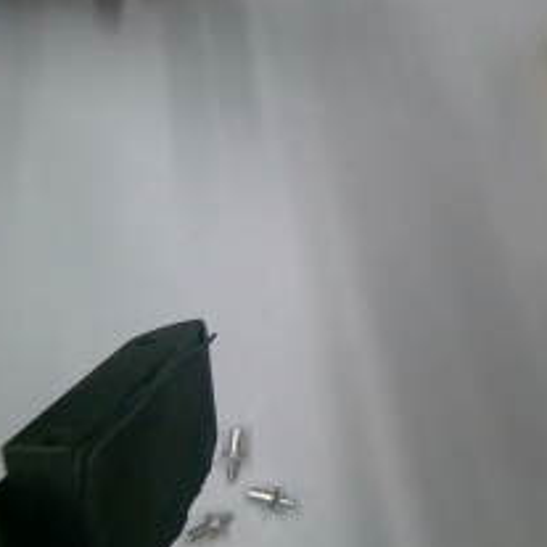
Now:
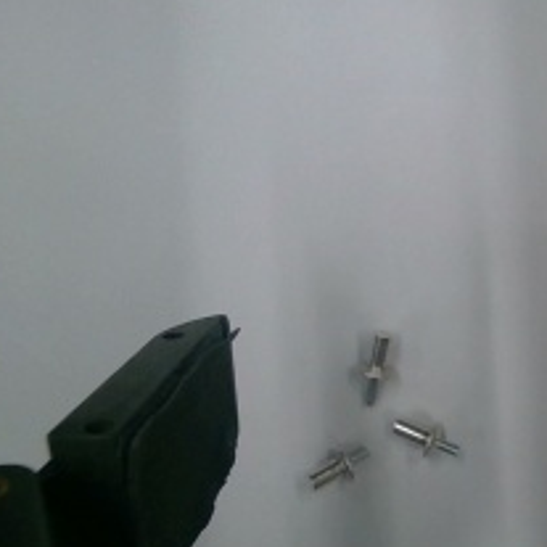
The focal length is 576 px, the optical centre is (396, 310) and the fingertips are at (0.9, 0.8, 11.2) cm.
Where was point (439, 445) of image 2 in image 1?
[281, 501]
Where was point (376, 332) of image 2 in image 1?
[235, 427]
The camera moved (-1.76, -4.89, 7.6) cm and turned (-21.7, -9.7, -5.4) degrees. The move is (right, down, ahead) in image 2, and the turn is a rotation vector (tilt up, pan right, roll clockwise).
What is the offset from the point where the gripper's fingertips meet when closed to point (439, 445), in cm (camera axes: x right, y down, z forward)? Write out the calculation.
Match in image 1: (281, 501)
Lens distortion: small
With the camera's turn undone = (281, 501) rotated by (21.7, 9.7, 5.4) degrees = (378, 268)
Parallax in y = 268 - 445 = -177 px
Pixels from centre = 268 - 310 = -42 px
Depth = (focal length · move down - pixels from centre · move ahead) / parallax = (576 · (-4.89) - (-42) · 7.6) / (-177) = (-2816.64 - (-319.2)) / (-177) = -2497.44 / (-177) = 14.1 cm
Right of the camera = (x - centre x) · depth / focal length = (439 - 396) · 14.1 / 576 = 1.1 cm
Down from the camera = (y - centre y) · depth / focal length = (445 - 310) · 14.1 / 576 = 3.3 cm
From the fingertips = (right, down, depth) - fingertips = (1.1, 3.3, 14.1) - (0.9, 0.8, 11.2) = (0.2, 2.5, 2.9) cm
If I closed now, would that point be between the fingertips? no
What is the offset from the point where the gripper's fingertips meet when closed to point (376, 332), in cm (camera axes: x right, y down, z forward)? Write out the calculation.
Match in image 1: (235, 427)
Lens distortion: small
With the camera's turn undone = (235, 427) rotated by (21.7, 9.7, 5.4) degrees = (338, 195)
Parallax in y = 195 - 332 = -137 px
Pixels from centre = 195 - 310 = -115 px
Depth = (focal length · move down - pixels from centre · move ahead) / parallax = (576 · (-4.89) - (-115) · 7.6) / (-137) = (-2816.64 - (-874)) / (-137) = -1942.64 / (-137) = 14.2 cm
Right of the camera = (x - centre x) · depth / focal length = (376 - 396) · 14.2 / 576 = -0.5 cm
Down from the camera = (y - centre y) · depth / focal length = (332 - 310) · 14.2 / 576 = 0.5 cm
From the fingertips = (right, down, depth) - fingertips = (-0.5, 0.5, 14.2) - (0.9, 0.8, 11.2) = (-1.4, -0.3, 3.0) cm
If I closed now, would that point be between the fingertips? no
